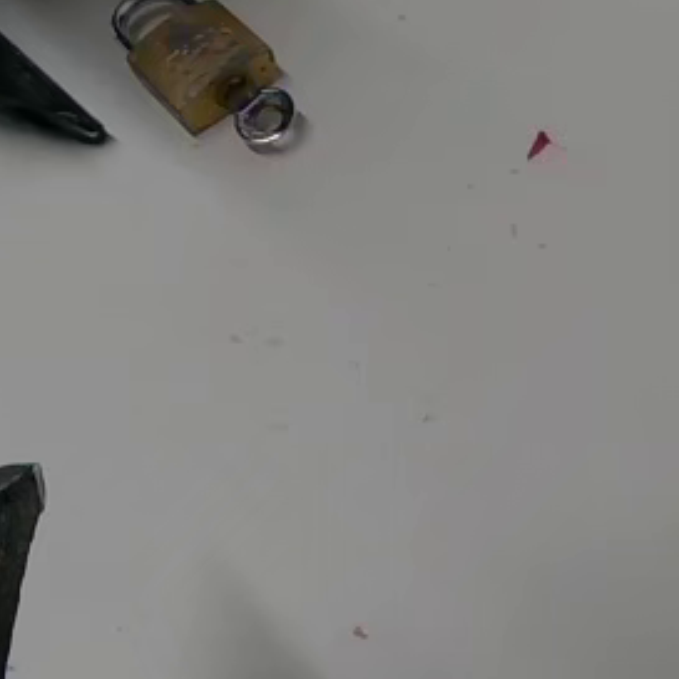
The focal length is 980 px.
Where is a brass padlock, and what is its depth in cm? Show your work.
Position in the image: (197, 55)
Edges: (166, 106), (247, 26)
Apparent size = sqrt((247 - 166)^2 + (106 - 26)^2) = 114 px
Physical size ≈ 2.4 cm
Distance = focal length * physical size / apparent size = 980 * 2.4 / 114 = 20.6 cm
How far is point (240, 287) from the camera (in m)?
0.185
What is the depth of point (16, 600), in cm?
9.7
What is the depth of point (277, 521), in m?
0.161
